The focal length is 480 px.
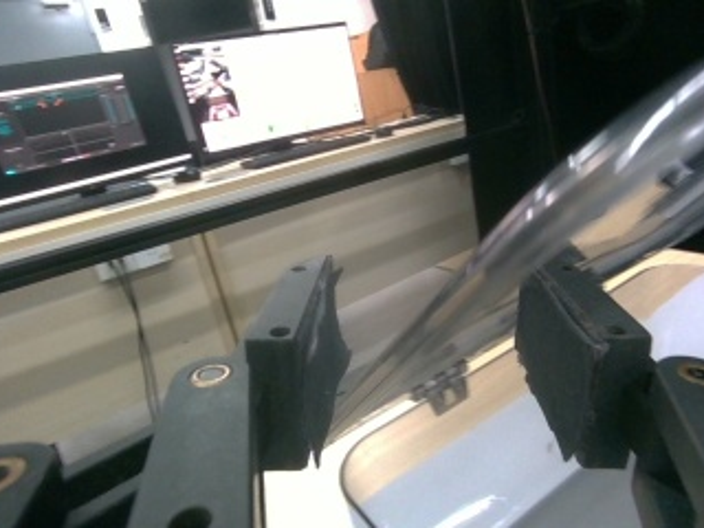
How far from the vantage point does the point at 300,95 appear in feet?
5.425

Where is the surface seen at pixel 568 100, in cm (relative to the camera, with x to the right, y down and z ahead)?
(59.1, -44.7, 126.2)

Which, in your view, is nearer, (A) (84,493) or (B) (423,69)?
(A) (84,493)

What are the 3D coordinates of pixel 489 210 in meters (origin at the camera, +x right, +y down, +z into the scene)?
(0.397, -0.155, 1.355)

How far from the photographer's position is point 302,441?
8.1 centimetres

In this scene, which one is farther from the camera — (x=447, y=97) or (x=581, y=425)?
(x=447, y=97)

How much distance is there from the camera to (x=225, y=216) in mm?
947

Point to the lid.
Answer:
(661, 166)

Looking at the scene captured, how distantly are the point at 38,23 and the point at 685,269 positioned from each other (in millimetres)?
4169

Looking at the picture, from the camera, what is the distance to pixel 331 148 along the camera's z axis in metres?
1.568

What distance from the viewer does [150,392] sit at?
1286 mm

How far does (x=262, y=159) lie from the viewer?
155.4 centimetres

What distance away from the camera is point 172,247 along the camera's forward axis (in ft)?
4.099

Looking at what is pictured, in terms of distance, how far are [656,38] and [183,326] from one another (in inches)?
54.85

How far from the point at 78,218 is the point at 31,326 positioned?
10.47 inches

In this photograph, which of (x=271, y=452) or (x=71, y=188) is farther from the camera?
(x=71, y=188)

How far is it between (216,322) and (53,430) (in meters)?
0.449

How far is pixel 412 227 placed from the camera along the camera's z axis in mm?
1643
